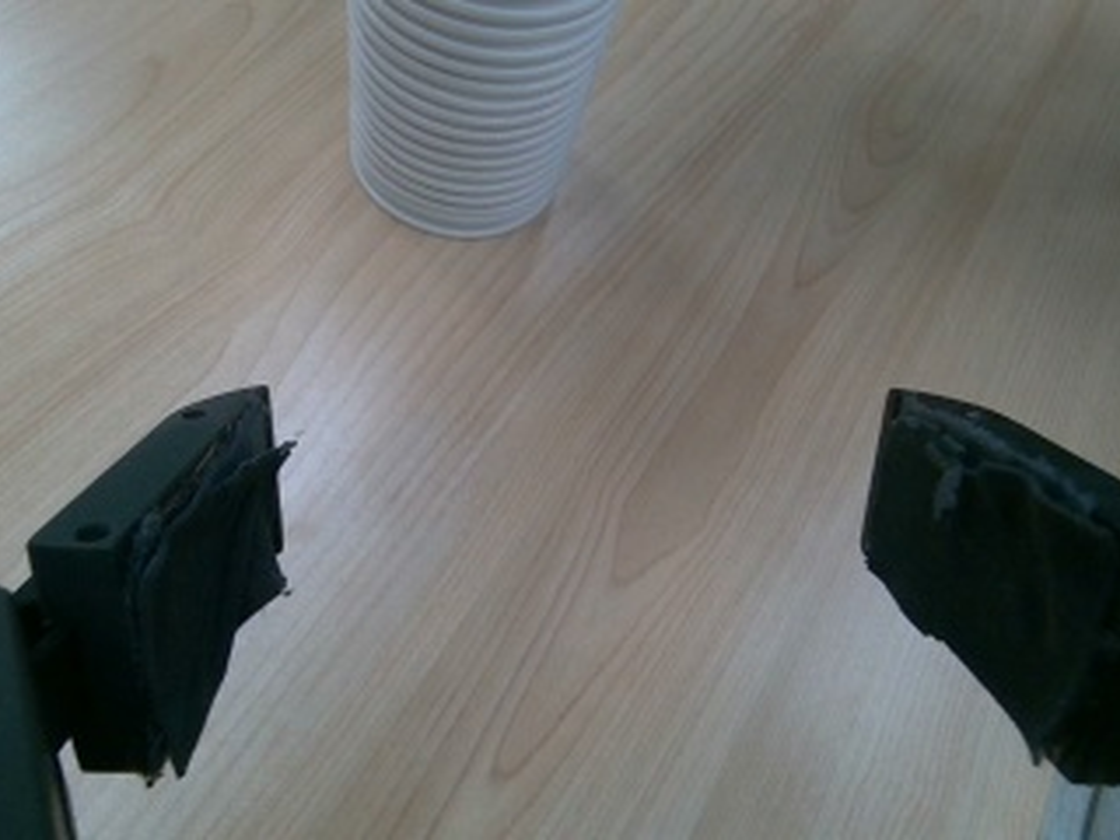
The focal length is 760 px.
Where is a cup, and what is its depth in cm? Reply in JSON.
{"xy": [474, 71], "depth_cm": 18.9}
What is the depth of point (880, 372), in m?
0.253
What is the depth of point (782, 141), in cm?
29.1
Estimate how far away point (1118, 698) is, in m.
0.068
